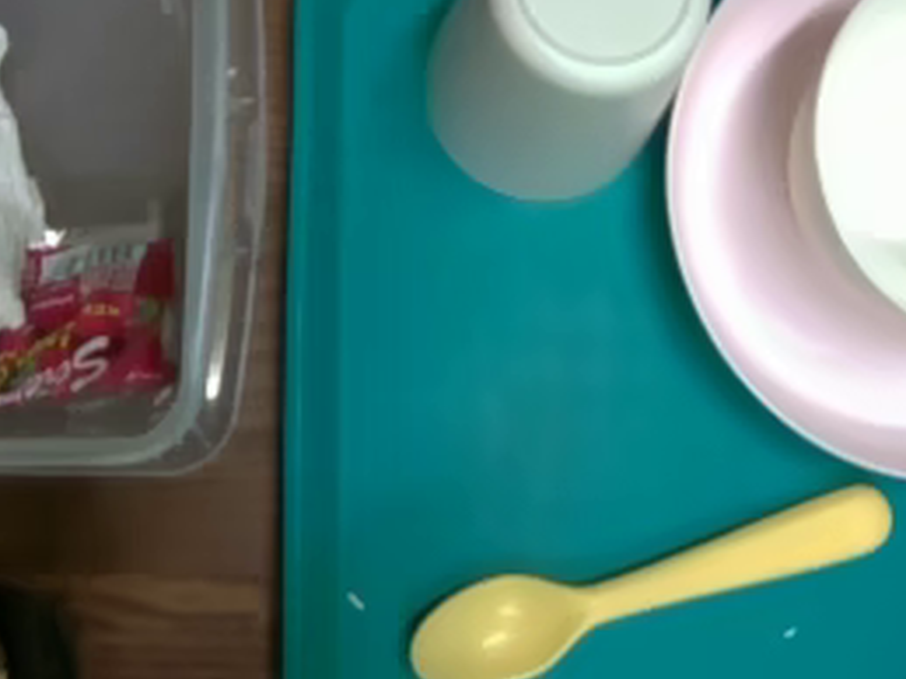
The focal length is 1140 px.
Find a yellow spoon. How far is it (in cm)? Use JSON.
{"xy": [501, 631], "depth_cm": 35.0}
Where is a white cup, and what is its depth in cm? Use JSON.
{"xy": [578, 15], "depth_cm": 27.9}
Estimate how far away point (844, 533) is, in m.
0.362
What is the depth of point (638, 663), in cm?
36.5
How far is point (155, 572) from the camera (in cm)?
35.5
